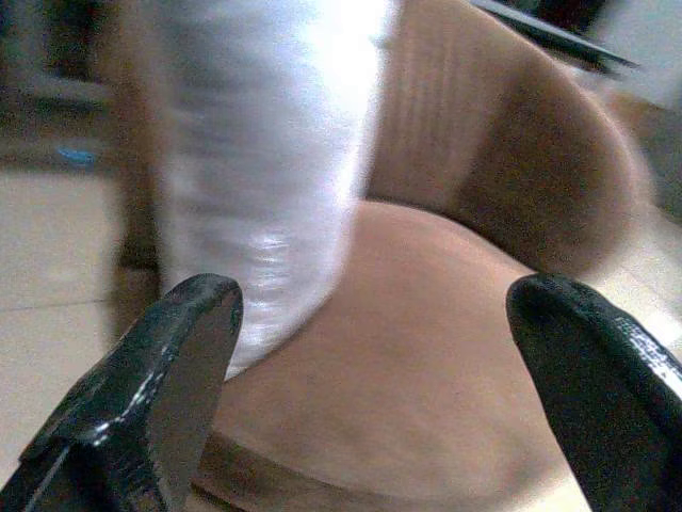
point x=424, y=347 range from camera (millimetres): 508
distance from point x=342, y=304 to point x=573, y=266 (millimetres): 522
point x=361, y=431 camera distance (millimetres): 435
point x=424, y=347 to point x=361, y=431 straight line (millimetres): 126
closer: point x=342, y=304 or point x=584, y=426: point x=584, y=426
